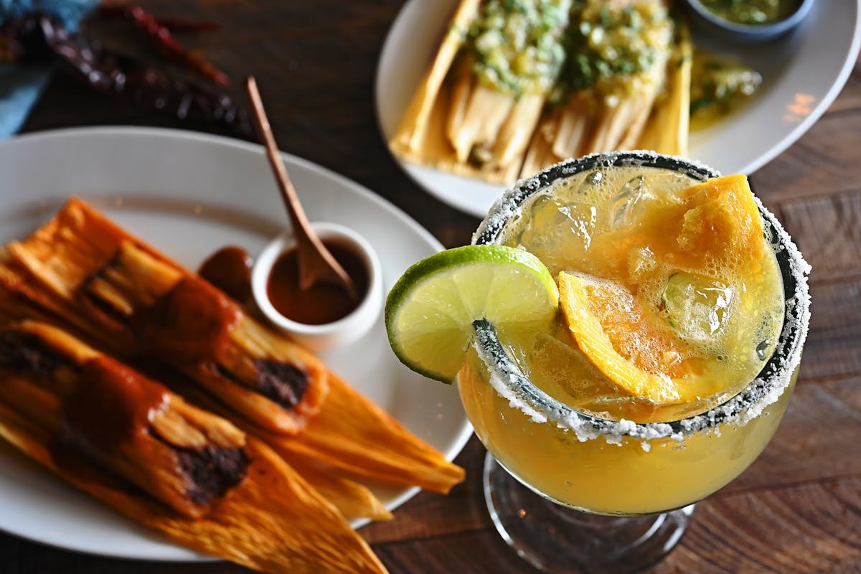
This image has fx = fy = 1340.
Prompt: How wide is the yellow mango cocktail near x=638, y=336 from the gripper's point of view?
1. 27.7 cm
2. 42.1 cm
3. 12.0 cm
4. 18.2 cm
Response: 3. 12.0 cm

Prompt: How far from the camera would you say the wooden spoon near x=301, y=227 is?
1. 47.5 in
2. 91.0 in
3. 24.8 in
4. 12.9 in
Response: 3. 24.8 in

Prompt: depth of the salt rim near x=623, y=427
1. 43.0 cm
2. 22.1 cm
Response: 1. 43.0 cm

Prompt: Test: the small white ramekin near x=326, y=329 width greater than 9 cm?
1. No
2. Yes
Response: 1. No

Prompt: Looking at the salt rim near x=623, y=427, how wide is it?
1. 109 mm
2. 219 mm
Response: 1. 109 mm

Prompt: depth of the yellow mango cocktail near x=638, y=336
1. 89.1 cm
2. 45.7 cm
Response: 2. 45.7 cm

